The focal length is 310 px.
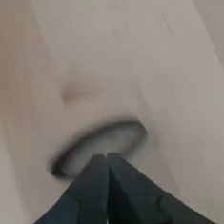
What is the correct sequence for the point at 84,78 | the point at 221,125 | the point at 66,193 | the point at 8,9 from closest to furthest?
the point at 66,193
the point at 221,125
the point at 84,78
the point at 8,9

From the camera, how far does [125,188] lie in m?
0.082

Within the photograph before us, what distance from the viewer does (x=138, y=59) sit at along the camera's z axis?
19.0 centimetres

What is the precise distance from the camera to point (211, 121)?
176 mm

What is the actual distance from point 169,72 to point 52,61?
2.91 inches

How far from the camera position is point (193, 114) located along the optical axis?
0.178m

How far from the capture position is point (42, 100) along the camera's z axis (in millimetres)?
198

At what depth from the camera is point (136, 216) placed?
71 mm

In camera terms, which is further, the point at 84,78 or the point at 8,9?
the point at 8,9

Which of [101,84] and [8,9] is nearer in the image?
[101,84]

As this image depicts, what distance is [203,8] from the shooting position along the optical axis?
18.7cm

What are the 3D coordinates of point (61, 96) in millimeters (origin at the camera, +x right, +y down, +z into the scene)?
(-32, -10, 196)

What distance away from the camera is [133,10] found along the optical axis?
19.6 cm

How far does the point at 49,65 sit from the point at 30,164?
0.065 metres

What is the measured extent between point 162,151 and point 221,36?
7.1 centimetres

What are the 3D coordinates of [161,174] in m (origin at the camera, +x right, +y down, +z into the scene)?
(0.027, 0.034, 0.176)

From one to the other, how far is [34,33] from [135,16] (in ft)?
0.222
